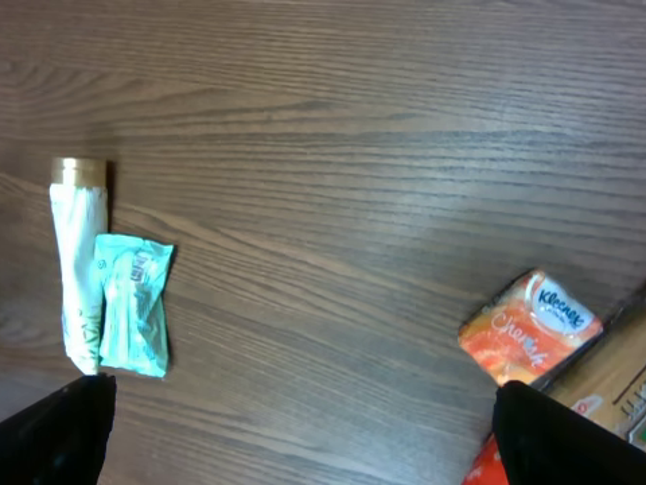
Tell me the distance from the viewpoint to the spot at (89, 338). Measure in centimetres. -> Roughly 40.3 cm.
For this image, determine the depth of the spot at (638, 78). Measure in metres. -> Roughly 0.279 m.
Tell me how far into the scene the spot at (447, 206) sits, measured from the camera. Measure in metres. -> Roughly 0.322 m.
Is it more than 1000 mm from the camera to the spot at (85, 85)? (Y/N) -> N.
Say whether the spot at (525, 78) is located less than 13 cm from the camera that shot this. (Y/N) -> N.
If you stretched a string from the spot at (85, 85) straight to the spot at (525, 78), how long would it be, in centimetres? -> Roughly 39.9 cm.
